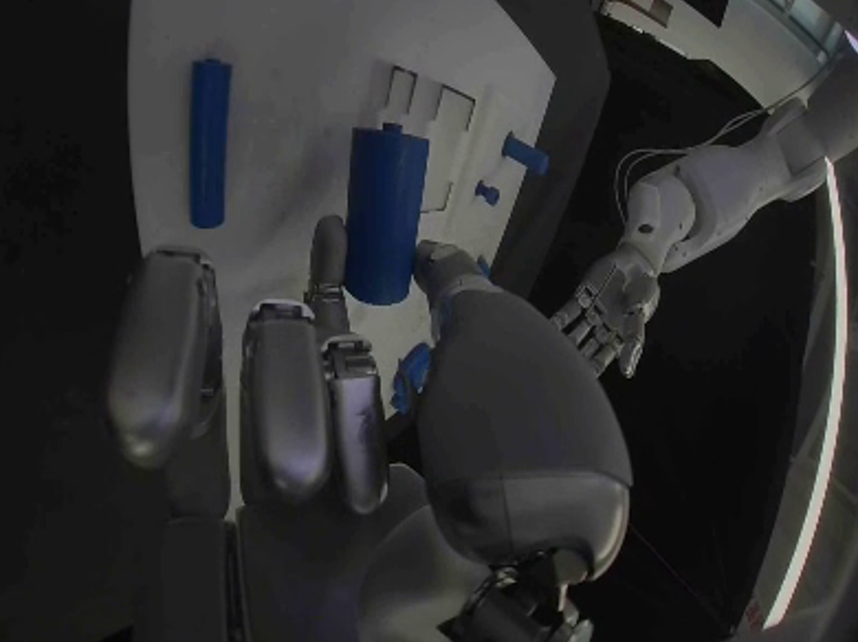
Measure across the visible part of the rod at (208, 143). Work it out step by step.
Real size: about 5.0 cm
Edges: (206, 227), (211, 60)
Size in pixels = sqrt((211 - 206)^2 + (227 - 60)^2) = 167 px
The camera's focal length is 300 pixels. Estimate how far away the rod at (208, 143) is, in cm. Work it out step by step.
Distance from the camera = focal length * real size / size in pixels = 300 * 5.0 / 167 = 9.0 cm
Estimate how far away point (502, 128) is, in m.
0.242
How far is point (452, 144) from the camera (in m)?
0.183
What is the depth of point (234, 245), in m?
0.129
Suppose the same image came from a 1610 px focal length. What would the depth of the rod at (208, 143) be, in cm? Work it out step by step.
Distance from the camera = focal length * real size / size in pixels = 1610 * 5.0 / 167 = 48.2 cm
